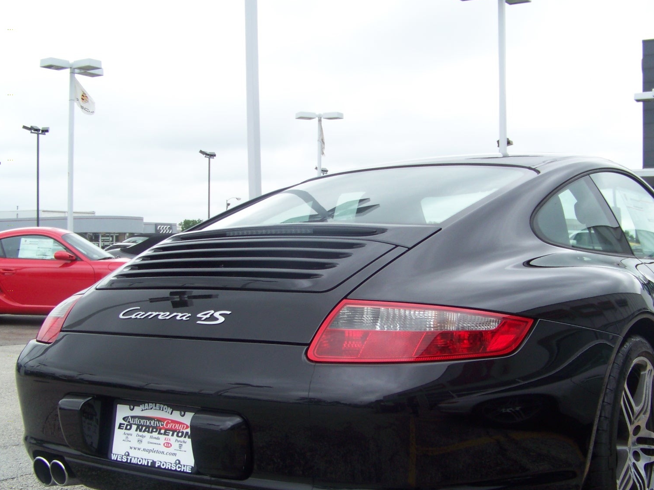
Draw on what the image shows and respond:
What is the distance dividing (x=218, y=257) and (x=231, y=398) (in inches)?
25.3

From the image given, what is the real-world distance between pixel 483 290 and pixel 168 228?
51.5m

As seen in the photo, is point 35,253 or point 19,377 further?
point 35,253

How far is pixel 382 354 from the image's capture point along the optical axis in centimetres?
205

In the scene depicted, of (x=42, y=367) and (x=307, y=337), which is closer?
(x=307, y=337)

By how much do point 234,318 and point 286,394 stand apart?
1.04 ft

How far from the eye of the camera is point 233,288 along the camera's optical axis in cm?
239

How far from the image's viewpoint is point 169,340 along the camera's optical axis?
232cm

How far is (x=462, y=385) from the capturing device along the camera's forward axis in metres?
2.02

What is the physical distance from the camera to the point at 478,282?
87.9 inches

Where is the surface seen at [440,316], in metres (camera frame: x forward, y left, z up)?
(2.10, -0.30, -0.19)

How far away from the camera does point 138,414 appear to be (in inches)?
91.3

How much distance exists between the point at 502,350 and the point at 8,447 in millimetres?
3088

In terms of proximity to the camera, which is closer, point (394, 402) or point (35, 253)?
point (394, 402)

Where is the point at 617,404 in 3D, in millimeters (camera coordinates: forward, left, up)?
(2364, -874, -482)

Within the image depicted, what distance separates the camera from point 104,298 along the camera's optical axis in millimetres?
2669

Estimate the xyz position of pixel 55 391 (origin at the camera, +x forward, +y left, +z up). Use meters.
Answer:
(2.49, 0.83, -0.45)

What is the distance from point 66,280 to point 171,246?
28.0 feet

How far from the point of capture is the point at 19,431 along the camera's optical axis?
458 centimetres

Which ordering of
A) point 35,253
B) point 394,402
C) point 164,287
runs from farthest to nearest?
point 35,253, point 164,287, point 394,402

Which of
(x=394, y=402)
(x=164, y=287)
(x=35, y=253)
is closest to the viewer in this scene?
(x=394, y=402)

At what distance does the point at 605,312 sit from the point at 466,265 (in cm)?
48

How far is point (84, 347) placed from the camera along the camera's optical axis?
2498 millimetres
